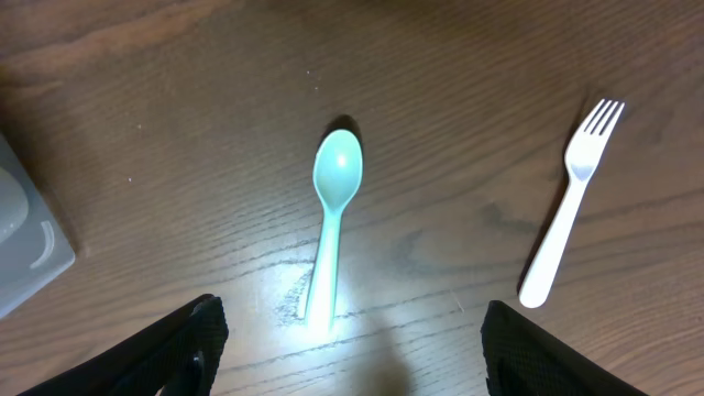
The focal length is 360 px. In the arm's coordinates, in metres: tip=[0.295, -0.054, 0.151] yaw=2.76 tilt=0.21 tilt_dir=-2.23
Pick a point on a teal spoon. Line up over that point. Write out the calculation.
Teal spoon: at (331, 221)
Where the gripper would land: (337, 198)
Error right in the picture ≈ -0.004 m
Error up in the picture ≈ -0.017 m
Picture right, in the arm's axes = (cos(yaw), sin(yaw)) = (cos(2.76), sin(2.76)) = (-0.928, 0.372)
Picture up, in the arm's axes = (-sin(yaw), cos(yaw)) = (-0.372, -0.928)
Move = error right × picture right + error up × picture up = -0.004 × (-0.928, 0.372) + (-0.017) × (-0.372, -0.928) = (0.010, 0.014) m
Goal = tip + move = (0.295, -0.054) + (0.010, 0.014) = (0.305, -0.040) m
Distance to move = √(0.010² + 0.014²) = 0.017 m
Lined up already (within 0.02 m)? 0.017 < 0.02, so yes
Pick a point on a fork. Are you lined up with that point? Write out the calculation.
Fork: at (567, 215)
Where the gripper would land: (337, 198)
Error right in the picture ≈ 0.165 m
Error up in the picture ≈ -0.014 m
Picture right, in the arm's axes = (cos(yaw), sin(yaw)) = (cos(2.76), sin(2.76)) = (-0.928, 0.372)
Picture up, in the arm's axes = (-sin(yaw), cos(yaw)) = (-0.372, -0.928)
Move = error right × picture right + error up × picture up = 0.165 × (-0.928, 0.372) + (-0.014) × (-0.372, -0.928) = (-0.148, 0.074) m
Goal = tip + move = (0.295, -0.054) + (-0.148, 0.074) = (0.147, 0.020) m
Distance to move = √((-0.148)² + 0.074²) = 0.165 m
Lined up (within 0.02 m)? 0.165 ≥ 0.02, so no
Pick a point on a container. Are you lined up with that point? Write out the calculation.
Container: at (28, 235)
Where the gripper would land: (337, 198)
Error right in the picture ≈ -0.219 m
Error up in the picture ≈ -0.027 m
Picture right, in the arm's axes = (cos(yaw), sin(yaw)) = (cos(2.76), sin(2.76)) = (-0.928, 0.372)
Picture up, in the arm's axes = (-sin(yaw), cos(yaw)) = (-0.372, -0.928)
Move = error right × picture right + error up × picture up = -0.219 × (-0.928, 0.372) + (-0.027) × (-0.372, -0.928) = (0.213, -0.056) m
Goal = tip + move = (0.295, -0.054) + (0.213, -0.056) = (0.508, -0.110) m
Distance to move = √(0.213² + (-0.056)²) = 0.220 m
Lined up (within 0.02 m)? 0.220 ≥ 0.02, so no
